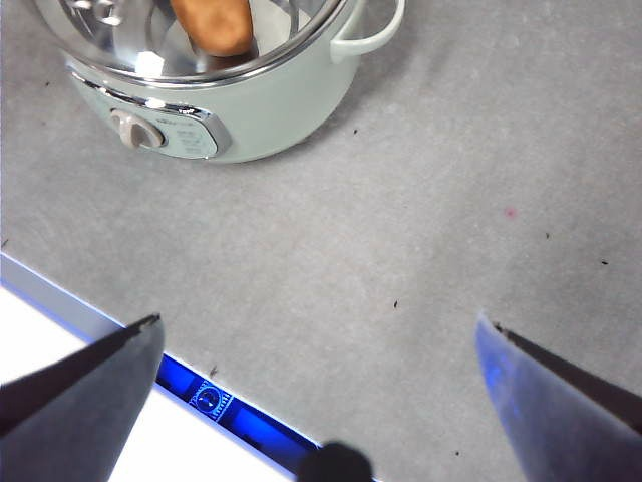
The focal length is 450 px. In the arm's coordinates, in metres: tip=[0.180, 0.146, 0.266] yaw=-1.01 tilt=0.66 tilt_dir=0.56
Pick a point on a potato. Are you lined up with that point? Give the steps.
Potato: at (213, 25)
Where the gripper would land, going straight down: (324, 358)
Error right in the picture ≈ -0.085 m
Error up in the picture ≈ 0.233 m
Picture right, in the arm's axes = (cos(yaw), sin(yaw)) = (cos(-1.01), sin(-1.01)) = (0.532, -0.847)
Picture up, in the arm's axes = (-sin(yaw), cos(yaw)) = (0.847, 0.532)
Move = error right · picture right + error up · picture up = -0.085 · (0.532, -0.847) + 0.233 · (0.847, 0.532) = (0.152, 0.196) m
Goal = tip + move = (0.180, 0.146) + (0.152, 0.196) = (0.332, 0.342) m
Length of the move = √(0.152² + 0.196²) = 0.248 m
Lined up (within 0.02 m)? 0.248 ≥ 0.02, so no
